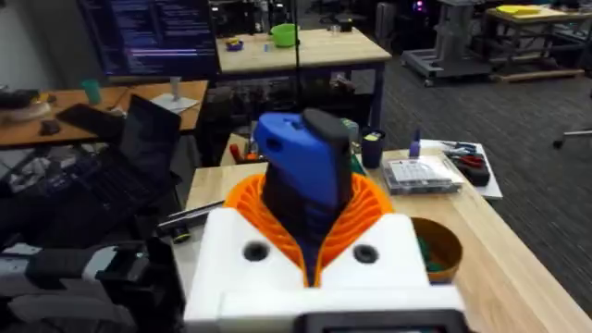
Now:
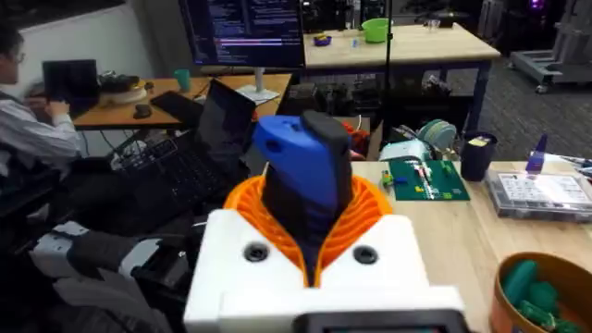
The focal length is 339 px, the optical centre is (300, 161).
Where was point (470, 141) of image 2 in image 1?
[366, 137]
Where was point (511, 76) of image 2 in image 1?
[405, 72]
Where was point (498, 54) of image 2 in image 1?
[389, 56]
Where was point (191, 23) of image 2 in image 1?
[97, 34]
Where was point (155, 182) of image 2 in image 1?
[83, 200]
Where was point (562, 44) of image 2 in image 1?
[441, 44]
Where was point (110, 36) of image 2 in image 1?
out of view
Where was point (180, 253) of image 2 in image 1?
[138, 254]
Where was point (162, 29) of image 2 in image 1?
[55, 33]
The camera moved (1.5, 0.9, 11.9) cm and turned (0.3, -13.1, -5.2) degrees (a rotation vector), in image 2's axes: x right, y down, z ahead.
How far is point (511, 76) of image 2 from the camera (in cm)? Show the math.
In image 1: (405, 72)
Lens distortion: small
Corrected for the turn = (405, 72) rotated by (-0.3, 13.1, 5.2) degrees = (507, 79)
Parallax in x = 507 - 511 = -4 px, too small to triangulate
Depth by eye: about 385.6 cm
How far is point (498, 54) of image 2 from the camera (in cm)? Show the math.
In image 1: (389, 56)
Lens distortion: small
Corrected for the turn = (389, 56) rotated by (-0.3, 13.1, 5.2) degrees = (489, 61)
Parallax in x = 489 - 498 = -9 px, too small to triangulate
Depth by eye: about 206.5 cm
